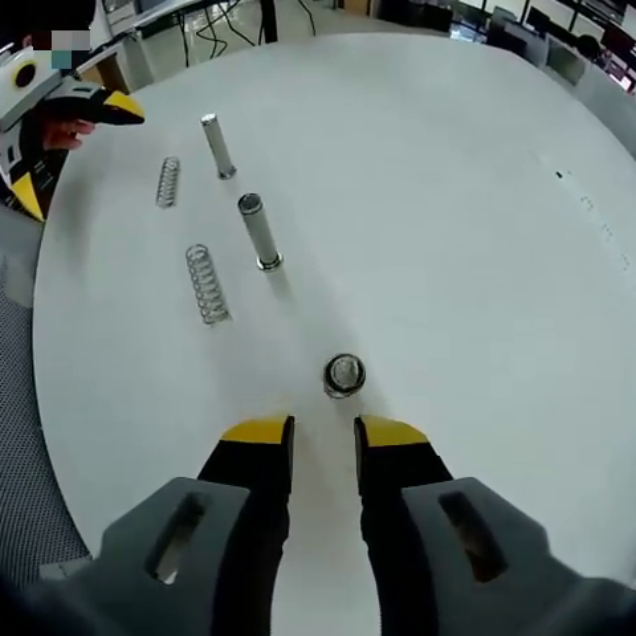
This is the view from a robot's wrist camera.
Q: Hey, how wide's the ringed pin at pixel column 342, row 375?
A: 2.2 cm
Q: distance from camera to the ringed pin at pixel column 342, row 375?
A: 14.7 cm
